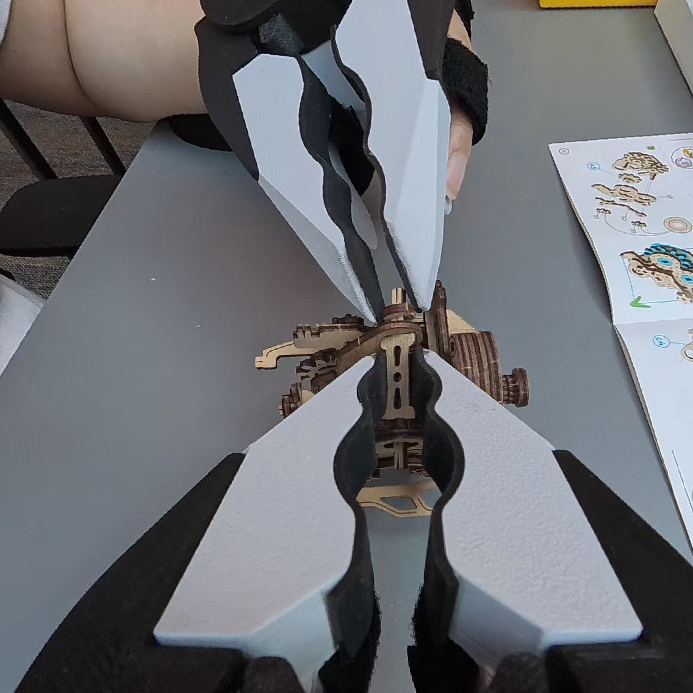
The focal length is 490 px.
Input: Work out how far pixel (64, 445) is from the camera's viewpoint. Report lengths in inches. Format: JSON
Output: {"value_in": 9.7}
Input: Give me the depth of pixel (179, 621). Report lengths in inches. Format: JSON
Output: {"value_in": 2.6}
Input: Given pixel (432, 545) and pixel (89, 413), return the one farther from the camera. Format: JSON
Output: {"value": "pixel (89, 413)"}
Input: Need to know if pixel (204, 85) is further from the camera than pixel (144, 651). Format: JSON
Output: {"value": true}
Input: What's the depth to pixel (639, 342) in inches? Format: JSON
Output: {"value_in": 9.0}
